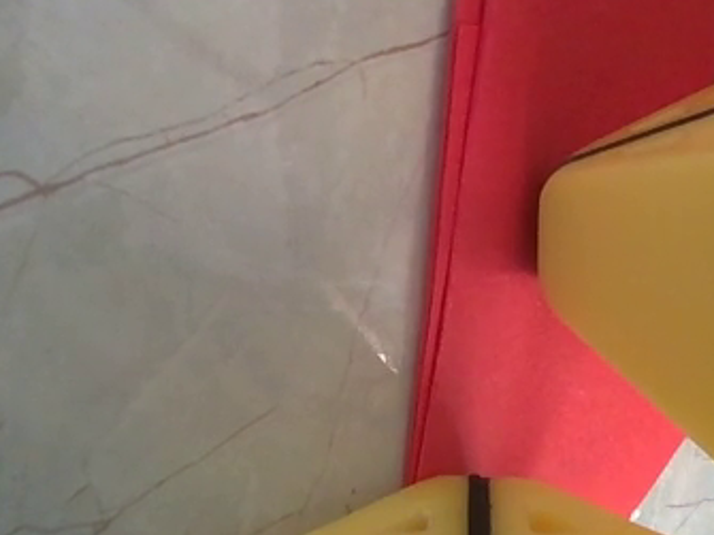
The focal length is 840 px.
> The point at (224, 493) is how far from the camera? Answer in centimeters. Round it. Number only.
8
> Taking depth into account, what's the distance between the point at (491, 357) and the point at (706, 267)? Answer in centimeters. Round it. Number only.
3
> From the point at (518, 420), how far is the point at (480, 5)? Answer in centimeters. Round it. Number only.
5
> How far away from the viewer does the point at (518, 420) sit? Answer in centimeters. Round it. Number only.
10
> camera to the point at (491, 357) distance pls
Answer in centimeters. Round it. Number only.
9
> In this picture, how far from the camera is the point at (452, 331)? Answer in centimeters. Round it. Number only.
9
